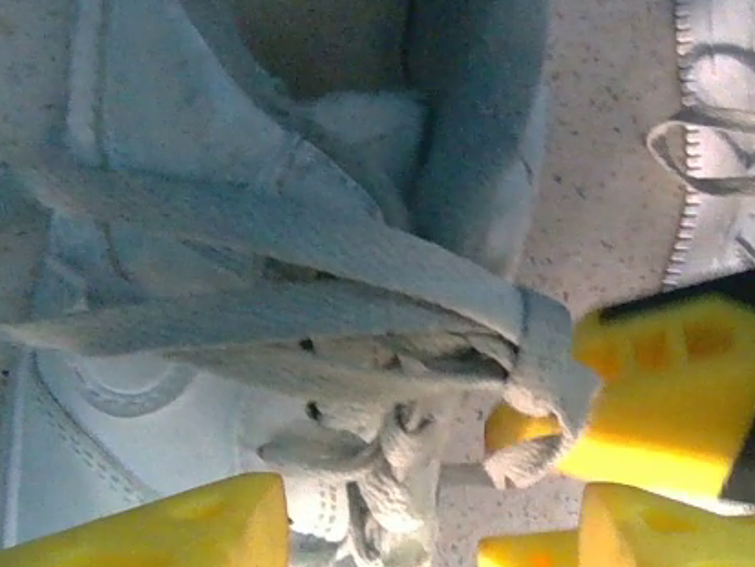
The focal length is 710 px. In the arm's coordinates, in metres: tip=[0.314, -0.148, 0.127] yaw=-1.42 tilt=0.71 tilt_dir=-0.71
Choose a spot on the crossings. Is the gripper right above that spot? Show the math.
Crossings: pixel (361, 551)
Where the gripper would land: (353, 467)
Offset right in the picture ≈ 0.004 m
Offset up in the picture ≈ -0.018 m
Picture right, in the arm's axes = (cos(yaw), sin(yaw)) = (cos(-1.42), sin(-1.42)) = (0.150, -0.989)
Picture up, in the arm's axes = (-sin(yaw), cos(yaw)) = (0.989, 0.150)
Move = offset right · picture right + offset up · picture up = 0.004 · (0.150, -0.989) + (-0.018) · (0.989, 0.150) = (-0.017, -0.007) m
New position = tip + move = (0.314, -0.148) + (-0.017, -0.007) = (0.297, -0.155) m
Distance to move = √((-0.017)² + (-0.007)²) = 0.018 m
Lined up (within 0.02 m)? 0.018 < 0.02, so yes
